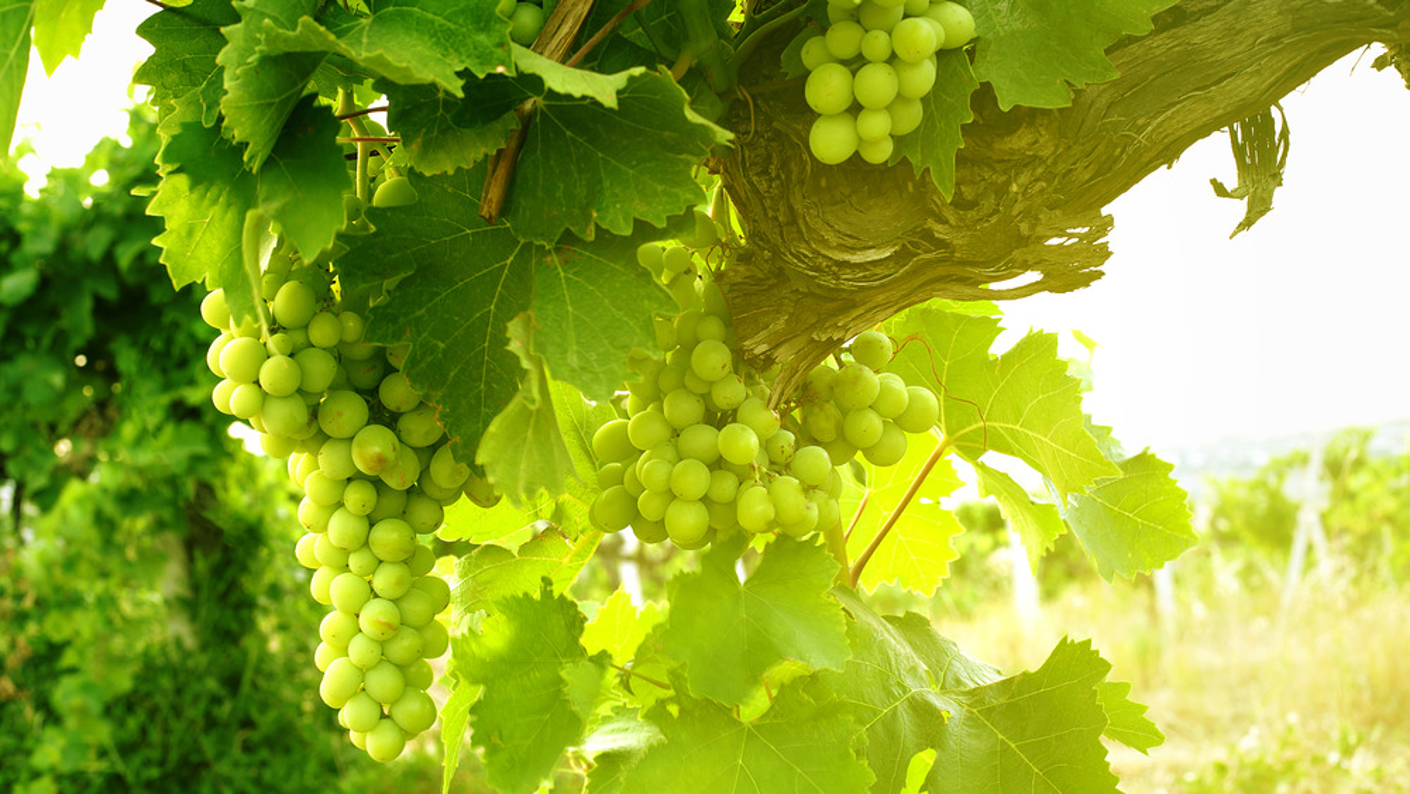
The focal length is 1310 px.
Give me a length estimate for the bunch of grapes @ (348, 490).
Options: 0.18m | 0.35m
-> 0.18m
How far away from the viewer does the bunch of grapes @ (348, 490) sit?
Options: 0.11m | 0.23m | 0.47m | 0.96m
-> 0.47m
